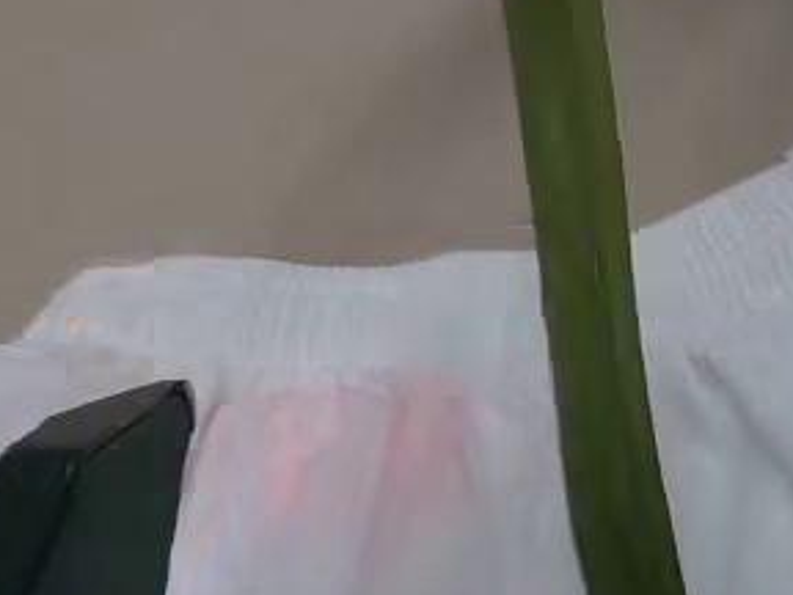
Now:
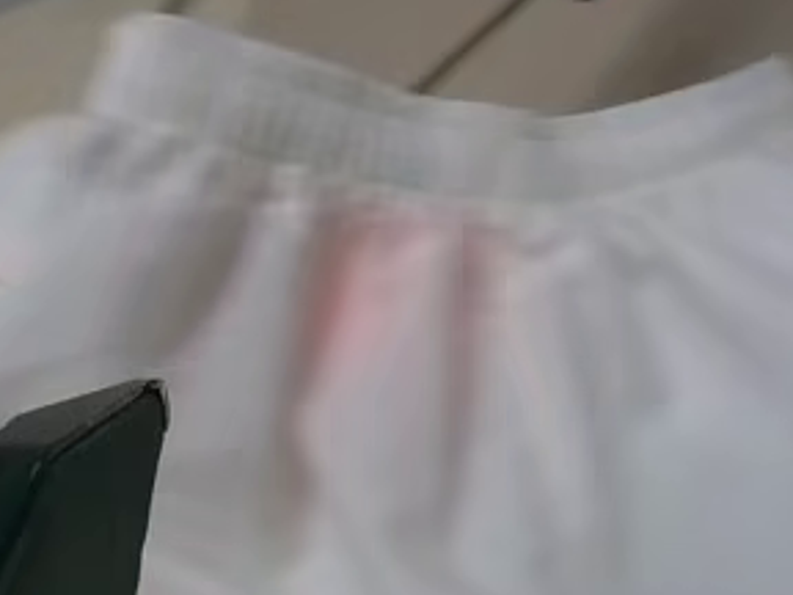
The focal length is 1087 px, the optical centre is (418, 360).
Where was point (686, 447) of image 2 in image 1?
out of view
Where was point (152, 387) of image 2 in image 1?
on the gripper
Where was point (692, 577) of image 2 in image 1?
out of view
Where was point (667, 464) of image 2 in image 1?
out of view
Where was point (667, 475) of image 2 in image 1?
out of view
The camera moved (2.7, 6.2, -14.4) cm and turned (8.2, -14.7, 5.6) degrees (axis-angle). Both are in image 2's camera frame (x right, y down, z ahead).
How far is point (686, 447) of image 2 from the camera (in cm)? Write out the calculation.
In image 1: out of view, so can't triangulate
Depth by eye: about 32.4 cm
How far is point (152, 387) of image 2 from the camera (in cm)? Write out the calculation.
In image 1: it moves with the camera, so can't triangulate
Depth by eye: about 10.2 cm
